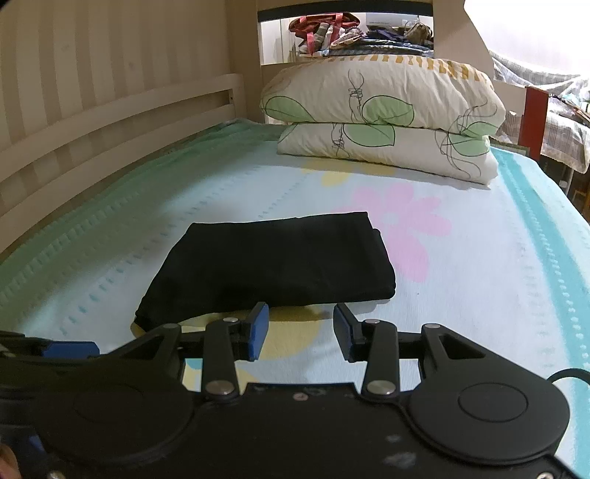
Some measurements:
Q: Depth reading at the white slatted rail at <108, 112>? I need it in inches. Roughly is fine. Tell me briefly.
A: Maybe 23 inches.
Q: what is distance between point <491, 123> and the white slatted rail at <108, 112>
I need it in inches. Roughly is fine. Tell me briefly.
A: 42 inches
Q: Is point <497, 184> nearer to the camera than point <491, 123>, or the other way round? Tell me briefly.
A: The nearer one is point <491, 123>.
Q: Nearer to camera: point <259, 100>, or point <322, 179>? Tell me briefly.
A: Point <322, 179>, it seems.
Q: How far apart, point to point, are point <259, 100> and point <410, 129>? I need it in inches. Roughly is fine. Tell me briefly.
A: I get 33 inches.
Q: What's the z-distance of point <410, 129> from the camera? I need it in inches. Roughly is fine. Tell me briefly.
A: 25 inches from the camera.
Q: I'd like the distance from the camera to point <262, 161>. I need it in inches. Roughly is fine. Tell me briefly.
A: 31 inches from the camera.
